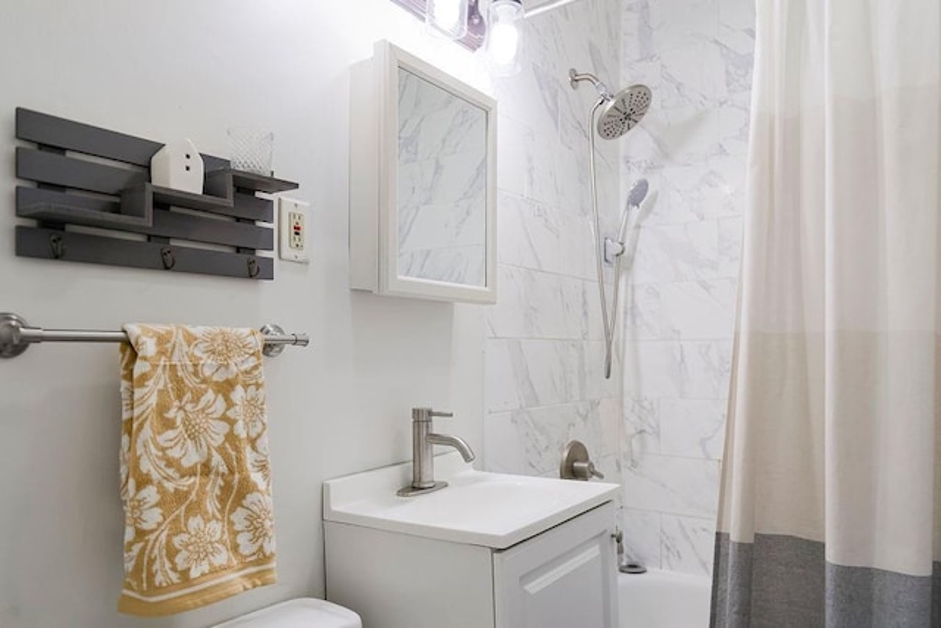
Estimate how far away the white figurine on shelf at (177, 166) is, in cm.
109.0
